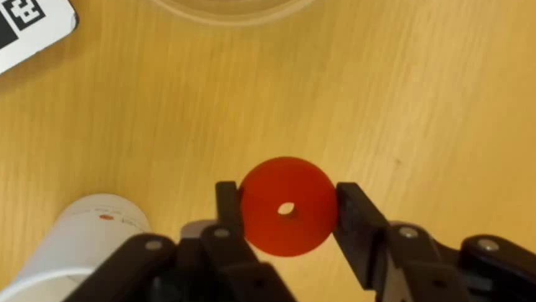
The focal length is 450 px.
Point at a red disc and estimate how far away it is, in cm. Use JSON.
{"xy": [288, 194], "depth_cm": 16.4}
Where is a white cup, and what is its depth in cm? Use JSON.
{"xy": [103, 219], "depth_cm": 23.0}
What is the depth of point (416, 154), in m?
0.297
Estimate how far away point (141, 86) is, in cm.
25.8
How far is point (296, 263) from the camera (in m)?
0.310
